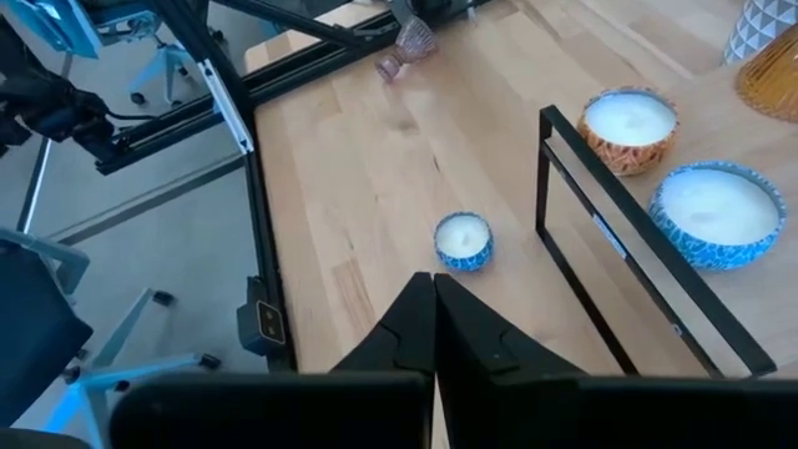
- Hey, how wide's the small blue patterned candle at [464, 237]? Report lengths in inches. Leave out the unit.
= 2.4
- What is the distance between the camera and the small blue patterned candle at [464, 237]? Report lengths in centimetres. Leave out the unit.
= 43.1
